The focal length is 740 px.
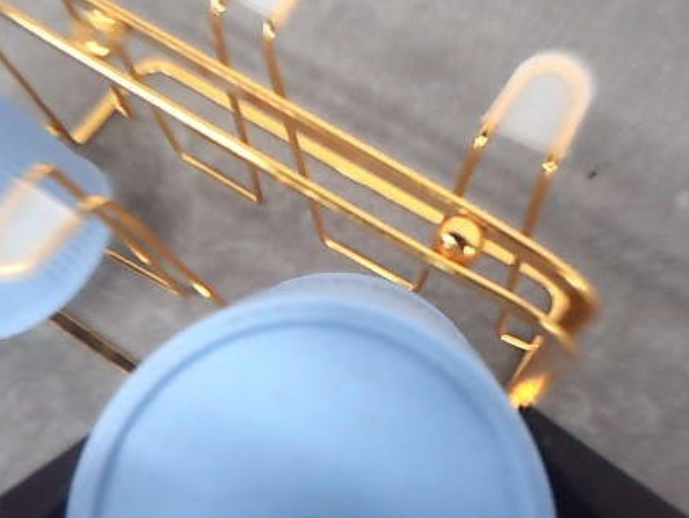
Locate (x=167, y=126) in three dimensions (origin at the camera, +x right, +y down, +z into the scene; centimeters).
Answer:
(-8.2, -6.2, 34.1)

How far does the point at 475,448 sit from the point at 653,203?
0.259m

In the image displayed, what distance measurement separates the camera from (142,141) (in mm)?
342

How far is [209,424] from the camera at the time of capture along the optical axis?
0.085m

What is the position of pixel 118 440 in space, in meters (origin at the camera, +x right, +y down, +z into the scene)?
(-0.026, 0.021, 0.085)

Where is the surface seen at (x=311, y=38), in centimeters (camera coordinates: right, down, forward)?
(-1.6, -10.6, 35.5)

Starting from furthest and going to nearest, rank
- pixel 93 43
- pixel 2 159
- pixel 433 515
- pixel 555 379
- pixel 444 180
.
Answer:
pixel 444 180 > pixel 555 379 > pixel 2 159 > pixel 93 43 > pixel 433 515

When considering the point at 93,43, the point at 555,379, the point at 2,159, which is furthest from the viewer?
the point at 555,379

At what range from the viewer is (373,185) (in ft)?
1.055

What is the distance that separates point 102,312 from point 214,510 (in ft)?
0.815

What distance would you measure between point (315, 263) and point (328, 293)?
0.740 ft

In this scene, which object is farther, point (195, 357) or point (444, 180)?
point (444, 180)

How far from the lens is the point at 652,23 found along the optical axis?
342 mm

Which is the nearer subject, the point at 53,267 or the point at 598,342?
the point at 53,267

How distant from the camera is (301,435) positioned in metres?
0.085

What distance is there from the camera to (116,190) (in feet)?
1.099

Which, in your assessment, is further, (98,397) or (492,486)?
(98,397)

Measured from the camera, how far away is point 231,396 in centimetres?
8.5

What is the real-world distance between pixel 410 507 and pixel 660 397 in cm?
23.4

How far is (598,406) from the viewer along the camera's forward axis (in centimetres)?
28.7

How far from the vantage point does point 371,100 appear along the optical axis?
34.1cm

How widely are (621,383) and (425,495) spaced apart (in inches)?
9.00

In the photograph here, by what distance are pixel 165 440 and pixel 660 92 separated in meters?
0.307
